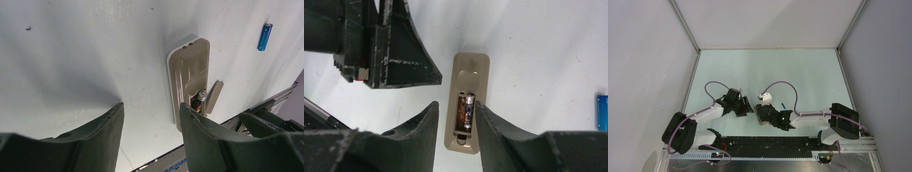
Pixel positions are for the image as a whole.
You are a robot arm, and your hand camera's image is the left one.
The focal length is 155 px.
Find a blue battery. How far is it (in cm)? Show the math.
Position in the image: (265, 36)
Edges: (260, 51), (268, 23)
Size in the image = √((268 - 260)² + (51 - 23)²) = 29 px
Physical size ≈ 4.4 cm
Distance = focal length · physical size / size in the image = 155 · 4.4 / 29 = 23.5 cm
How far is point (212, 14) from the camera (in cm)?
15.8
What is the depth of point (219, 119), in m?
0.330
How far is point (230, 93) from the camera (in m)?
0.289
